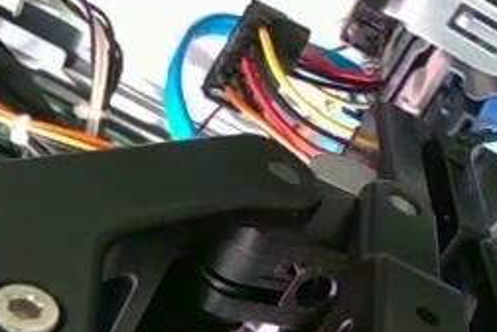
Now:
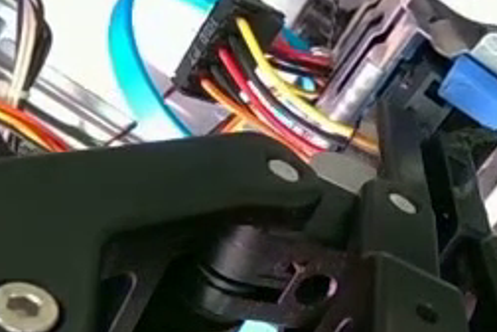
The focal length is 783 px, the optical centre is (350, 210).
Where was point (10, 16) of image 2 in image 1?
[86, 33]
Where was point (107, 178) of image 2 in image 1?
on the gripper
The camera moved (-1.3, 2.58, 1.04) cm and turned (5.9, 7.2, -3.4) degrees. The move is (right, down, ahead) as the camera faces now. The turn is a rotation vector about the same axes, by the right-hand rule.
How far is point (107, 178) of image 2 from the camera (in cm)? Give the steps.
Match in image 1: it moves with the camera, so can't triangulate
Depth ~ 9.1 cm
